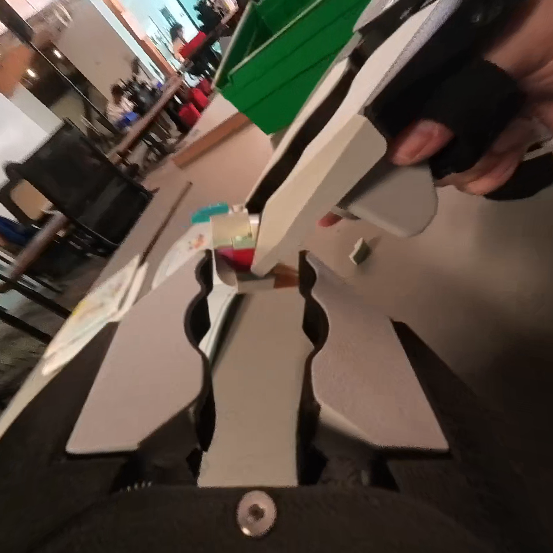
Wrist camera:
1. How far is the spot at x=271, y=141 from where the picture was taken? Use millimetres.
I'd say 480mm.
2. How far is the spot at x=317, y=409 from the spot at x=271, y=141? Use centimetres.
Roughly 46.6cm in a straight line.
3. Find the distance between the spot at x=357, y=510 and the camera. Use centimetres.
Its depth is about 5.0cm.
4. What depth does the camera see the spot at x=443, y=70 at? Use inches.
Roughly 4.1in from the viewpoint.
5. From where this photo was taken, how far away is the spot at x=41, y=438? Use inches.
It's roughly 2.4in from the lens.
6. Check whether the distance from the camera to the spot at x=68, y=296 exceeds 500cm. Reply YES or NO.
NO
